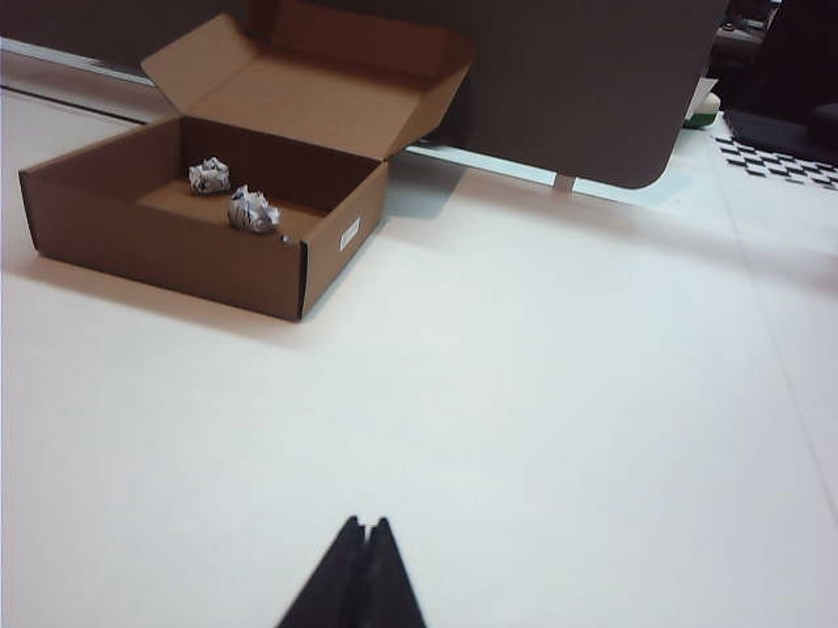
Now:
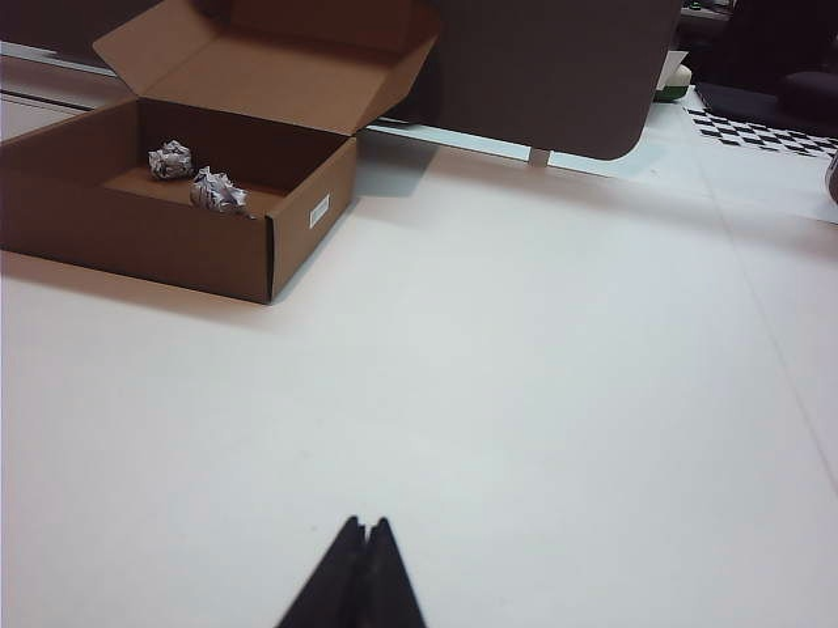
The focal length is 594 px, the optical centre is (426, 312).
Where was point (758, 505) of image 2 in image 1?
[762, 545]
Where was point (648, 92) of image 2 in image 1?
[677, 122]
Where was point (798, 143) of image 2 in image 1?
[824, 176]
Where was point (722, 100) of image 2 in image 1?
[750, 128]
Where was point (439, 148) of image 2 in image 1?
[466, 170]
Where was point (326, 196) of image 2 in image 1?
[357, 219]
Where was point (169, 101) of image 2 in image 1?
[211, 120]
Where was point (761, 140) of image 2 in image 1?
[787, 172]
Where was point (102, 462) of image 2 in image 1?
[141, 470]
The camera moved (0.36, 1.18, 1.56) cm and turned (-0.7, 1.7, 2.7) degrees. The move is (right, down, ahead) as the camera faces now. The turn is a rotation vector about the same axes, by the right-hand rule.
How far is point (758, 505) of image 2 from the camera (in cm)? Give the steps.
Same point in image 1: (762, 545)
Lens distortion: small
With the camera's turn undone = (762, 545) rotated by (0.7, -1.7, -2.7) degrees = (748, 518)
Shift in y = 518 - 505 = 13 px
Pixels from centre = 518 - 312 = 206 px
Depth = (focal length × move down - pixels from centre × move ahead) / shift = (594 × 1.18 - 206 × 1.56) / 13 = (700.92 - 321.36) / 13 = 379.56 / 13 = 29.2 cm
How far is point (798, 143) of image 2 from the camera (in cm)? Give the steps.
Same point in image 1: (824, 176)
Lens distortion: small
With the camera's turn undone = (824, 176) rotated by (0.7, -1.7, -2.7) degrees = (793, 153)
Shift in y = 153 - 143 = 10 px
Pixels from centre = 153 - 312 = -159 px
Depth = (focal length × move down - pixels from centre × move ahead) / shift = (594 × 1.18 - (-159) × 1.56) / 10 = (700.92 - (-248.04)) / 10 = 948.96 / 10 = 94.9 cm
